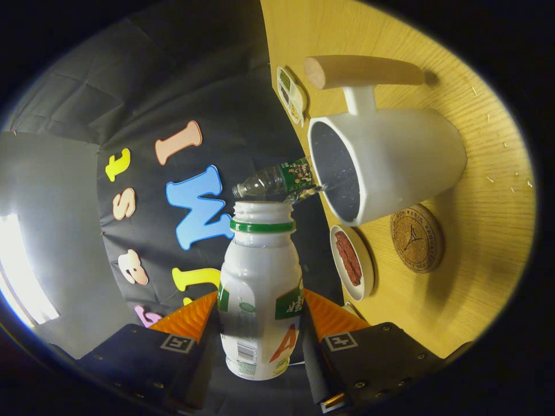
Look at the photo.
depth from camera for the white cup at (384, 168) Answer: 69 mm
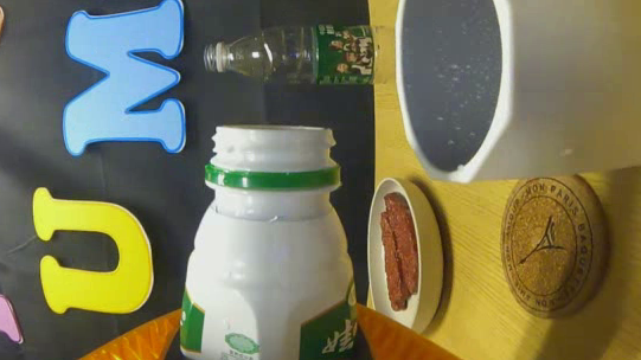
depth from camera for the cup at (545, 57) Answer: 59 mm
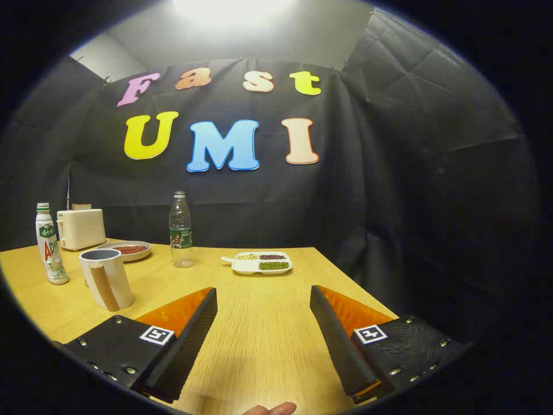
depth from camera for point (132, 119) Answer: 734 mm
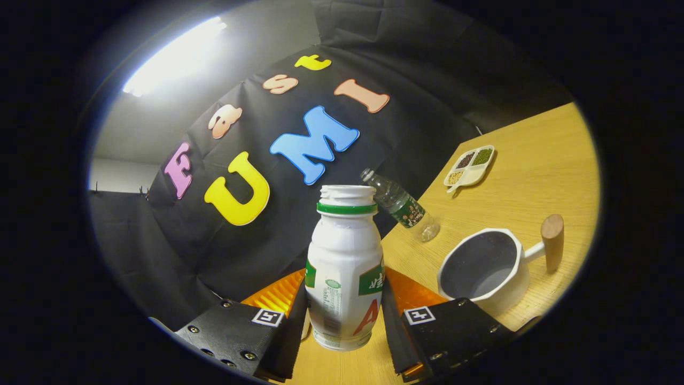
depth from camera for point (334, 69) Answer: 793 mm
